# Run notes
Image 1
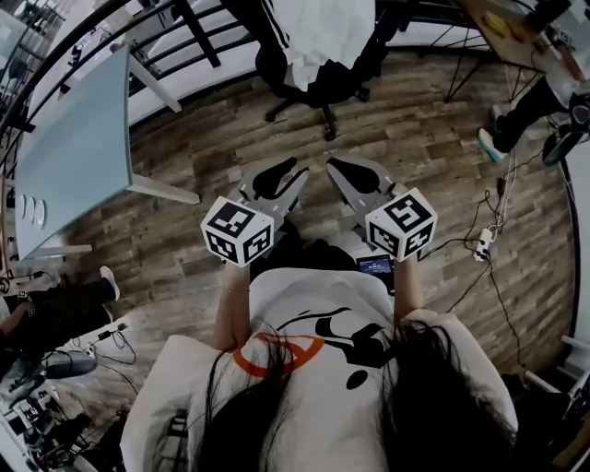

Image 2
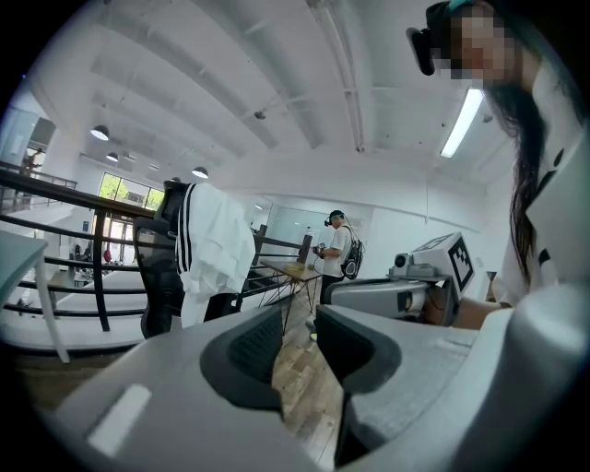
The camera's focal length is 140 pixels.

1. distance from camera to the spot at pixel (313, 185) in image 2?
Measured from the camera, the spot at pixel (313, 185) in image 2 is 318 cm away.
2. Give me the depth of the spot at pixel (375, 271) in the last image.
The spot at pixel (375, 271) in the last image has a depth from the camera of 240 cm.
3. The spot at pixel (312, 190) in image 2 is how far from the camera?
In camera coordinates, the spot at pixel (312, 190) in image 2 has a depth of 318 cm.
